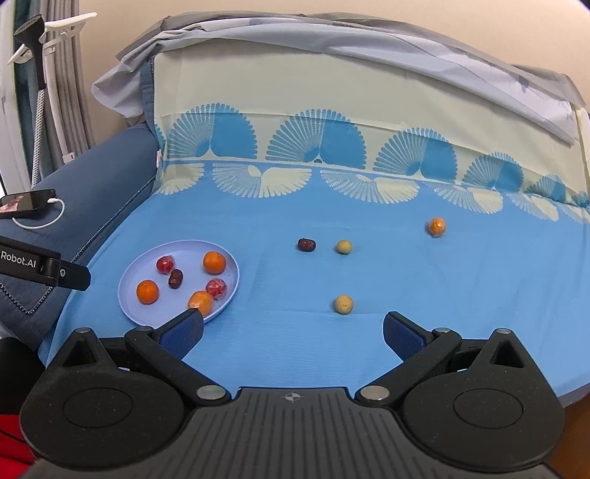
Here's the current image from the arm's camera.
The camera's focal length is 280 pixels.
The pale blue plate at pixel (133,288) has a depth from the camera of 39.0cm.
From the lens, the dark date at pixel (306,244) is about 49.1cm away.
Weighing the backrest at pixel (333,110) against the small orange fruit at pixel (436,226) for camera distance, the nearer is the small orange fruit.
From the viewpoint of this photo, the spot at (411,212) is 60.8cm away.
